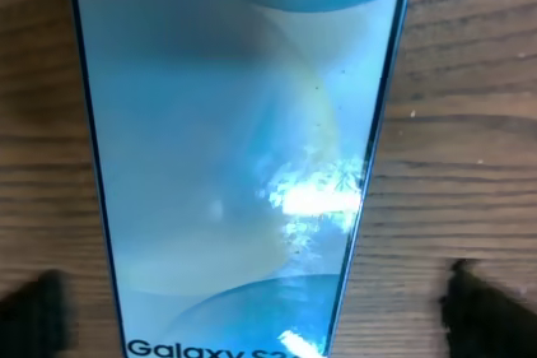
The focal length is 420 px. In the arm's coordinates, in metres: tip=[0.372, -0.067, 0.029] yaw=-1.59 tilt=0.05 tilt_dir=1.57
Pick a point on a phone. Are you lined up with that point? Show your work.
Phone: pixel (239, 8)
Going straight down, the gripper lands at: (244, 223)
Offset right in the picture: about -0.002 m
Offset up in the picture: about 0.059 m
Picture right, in the arm's axes = (cos(yaw), sin(yaw)) = (cos(-1.59), sin(-1.59)) = (-0.019, -1.000)
Picture up, in the arm's axes = (-sin(yaw), cos(yaw)) = (1.000, -0.019)
Move = offset right * picture right + offset up * picture up = -0.002 * (-0.019, -1.000) + 0.059 * (1.000, -0.019) = (0.059, 0.001) m
Goal = tip + move = (0.372, -0.067) + (0.059, 0.001) = (0.431, -0.066) m
Distance to move = sqrt(0.059^2 + 0.001^2) = 0.059 m
Lined up (within 0.02 m)? 0.059 >= 0.02, so no
